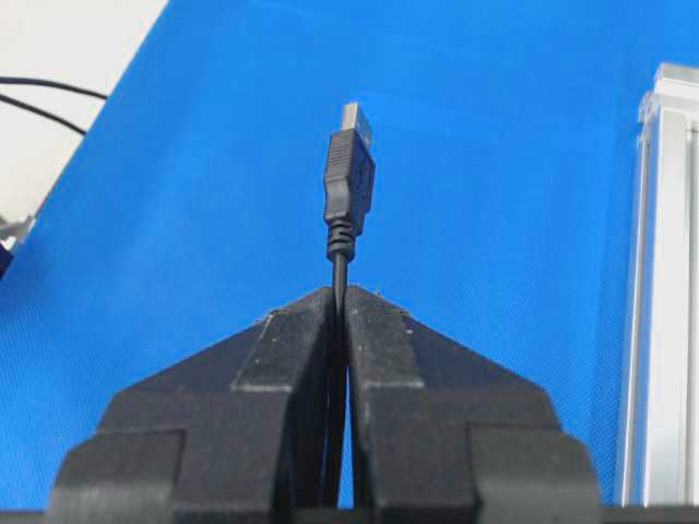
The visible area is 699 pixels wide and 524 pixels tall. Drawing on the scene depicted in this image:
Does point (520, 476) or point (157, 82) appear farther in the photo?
point (157, 82)

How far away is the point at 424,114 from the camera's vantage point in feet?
1.055

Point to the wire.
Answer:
[347,176]

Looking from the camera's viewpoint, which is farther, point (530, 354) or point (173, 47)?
point (173, 47)

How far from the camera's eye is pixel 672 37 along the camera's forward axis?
34.1 centimetres

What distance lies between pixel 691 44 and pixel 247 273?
9.41 inches

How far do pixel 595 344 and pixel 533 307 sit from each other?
0.026 m

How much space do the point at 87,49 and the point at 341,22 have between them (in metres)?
0.132

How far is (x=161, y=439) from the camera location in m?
0.071

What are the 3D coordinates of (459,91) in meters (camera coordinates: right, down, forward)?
(0.053, -0.084, 0.328)

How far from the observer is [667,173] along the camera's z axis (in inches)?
10.79

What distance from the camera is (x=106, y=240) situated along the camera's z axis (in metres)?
0.292

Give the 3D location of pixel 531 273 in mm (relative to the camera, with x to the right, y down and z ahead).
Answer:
(73, 1, 280)

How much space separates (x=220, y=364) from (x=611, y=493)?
0.620ft

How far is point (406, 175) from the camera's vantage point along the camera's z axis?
1.001 ft

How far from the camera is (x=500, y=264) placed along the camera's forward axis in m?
0.282

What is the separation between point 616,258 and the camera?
0.927ft
